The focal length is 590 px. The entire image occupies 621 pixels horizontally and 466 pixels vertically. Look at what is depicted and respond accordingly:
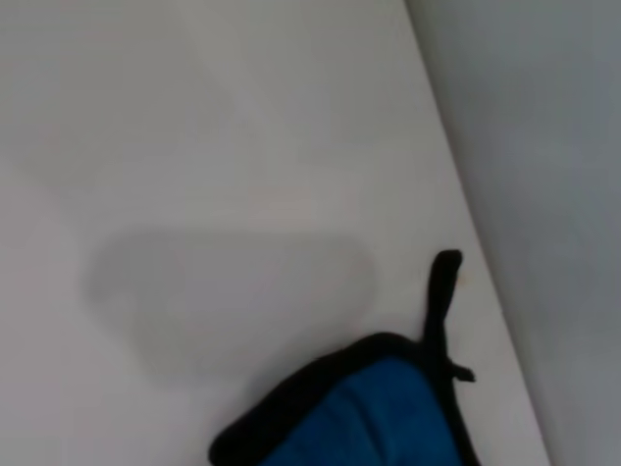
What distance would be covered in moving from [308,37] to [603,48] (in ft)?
0.35

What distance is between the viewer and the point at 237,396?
0.18 metres

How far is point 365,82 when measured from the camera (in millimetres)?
230

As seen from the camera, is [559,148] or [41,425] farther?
[559,148]

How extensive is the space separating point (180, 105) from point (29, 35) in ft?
0.14

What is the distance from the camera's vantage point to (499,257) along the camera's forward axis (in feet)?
0.92

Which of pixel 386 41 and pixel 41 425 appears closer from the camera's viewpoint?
pixel 41 425

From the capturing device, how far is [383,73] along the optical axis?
0.775ft

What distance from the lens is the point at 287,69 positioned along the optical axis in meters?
0.21

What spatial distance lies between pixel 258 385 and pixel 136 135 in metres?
0.08

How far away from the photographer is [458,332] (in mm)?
244

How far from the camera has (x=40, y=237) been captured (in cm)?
15.5

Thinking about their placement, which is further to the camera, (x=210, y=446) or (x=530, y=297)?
(x=530, y=297)

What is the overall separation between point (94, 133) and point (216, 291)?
2.25 inches

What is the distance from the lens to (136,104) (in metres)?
0.18

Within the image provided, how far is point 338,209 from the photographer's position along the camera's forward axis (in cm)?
21.5

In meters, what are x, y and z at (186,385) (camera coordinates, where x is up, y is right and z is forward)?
(-0.044, -0.036, 0.174)

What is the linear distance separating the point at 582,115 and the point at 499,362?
0.11 meters

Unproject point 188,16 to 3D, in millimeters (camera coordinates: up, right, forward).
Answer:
(68, -38, 189)

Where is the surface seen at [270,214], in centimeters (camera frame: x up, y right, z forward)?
(0.6, -1.3, 19.7)

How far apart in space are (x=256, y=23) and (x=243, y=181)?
0.06m
